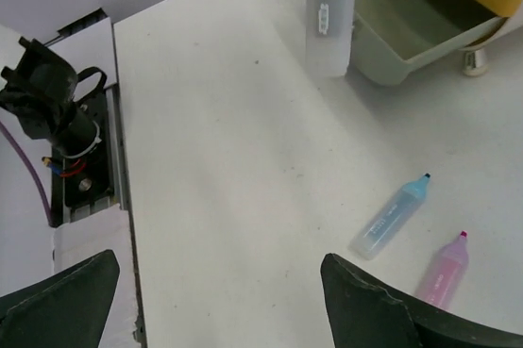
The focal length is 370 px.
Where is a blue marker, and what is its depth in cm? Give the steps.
Location: (396, 212)
Endpoints: (360, 253), (430, 176)
Apparent size = √((430 - 360)² + (253 - 176)²) = 104 px
True size ≈ 10.2 cm
Depth = focal length · true size / apparent size = 370 · 10.2 / 104 = 36.3 cm
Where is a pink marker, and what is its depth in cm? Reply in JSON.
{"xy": [440, 281], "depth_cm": 30.6}
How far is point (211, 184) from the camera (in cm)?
43.9
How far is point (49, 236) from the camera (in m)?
0.488
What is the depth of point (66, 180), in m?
0.509
